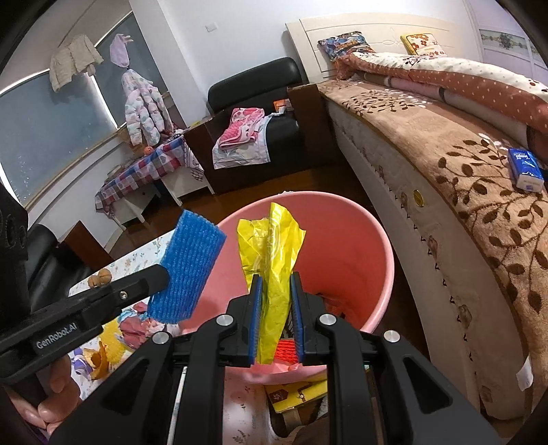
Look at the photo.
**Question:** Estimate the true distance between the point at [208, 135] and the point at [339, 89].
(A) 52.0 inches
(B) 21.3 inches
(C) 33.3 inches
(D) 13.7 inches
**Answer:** C

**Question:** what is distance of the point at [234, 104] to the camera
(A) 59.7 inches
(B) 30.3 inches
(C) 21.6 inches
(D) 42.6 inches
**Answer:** A

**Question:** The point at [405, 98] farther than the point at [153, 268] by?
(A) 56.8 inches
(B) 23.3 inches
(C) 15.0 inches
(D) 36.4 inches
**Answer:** C

